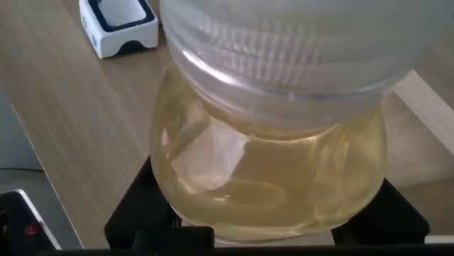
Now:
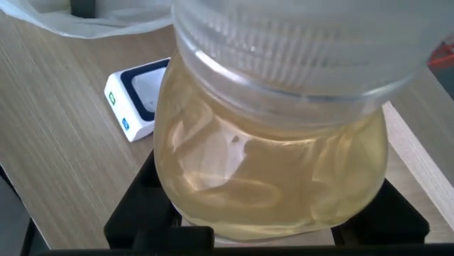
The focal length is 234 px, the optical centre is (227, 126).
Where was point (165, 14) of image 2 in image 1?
out of view
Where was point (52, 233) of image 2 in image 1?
[17, 114]
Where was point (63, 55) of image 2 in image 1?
out of view
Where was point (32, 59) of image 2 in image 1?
out of view
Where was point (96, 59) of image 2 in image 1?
out of view
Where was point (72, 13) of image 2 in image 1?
out of view
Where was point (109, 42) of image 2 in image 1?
out of view
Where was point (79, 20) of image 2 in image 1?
out of view
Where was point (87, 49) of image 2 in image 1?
out of view
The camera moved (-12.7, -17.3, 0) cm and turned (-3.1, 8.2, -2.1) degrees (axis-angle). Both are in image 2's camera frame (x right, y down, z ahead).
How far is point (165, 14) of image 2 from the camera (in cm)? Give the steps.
Same point in image 1: out of view, so can't triangulate
Depth by eye ≈ 44.5 cm
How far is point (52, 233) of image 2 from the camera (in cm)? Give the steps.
Same point in image 1: (17, 114)
Lens distortion: small
With the camera's turn undone = (17, 114) rotated by (3.1, -8.2, 2.1) degrees = (-53, 89)
Disparity in y = 89 - 233 = -144 px
Pixels from centre = 89 - 126 = -37 px
Depth = (focal length · move down - pixels from centre · move ahead) / disparity = (234 · (-17.3) - (-37) · 0) / (-144) = (-4048.2 - 0) / (-144) = -4048.2 / (-144) = 28.1 cm
